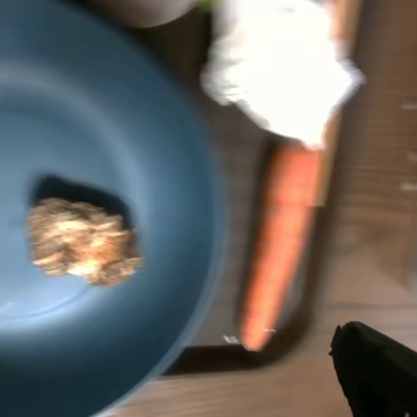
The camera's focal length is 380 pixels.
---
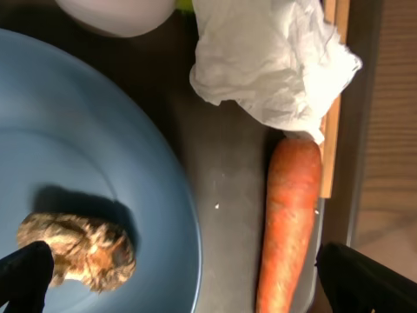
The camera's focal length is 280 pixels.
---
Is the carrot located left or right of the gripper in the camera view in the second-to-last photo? Right.
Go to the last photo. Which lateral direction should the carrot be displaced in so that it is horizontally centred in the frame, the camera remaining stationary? Left.
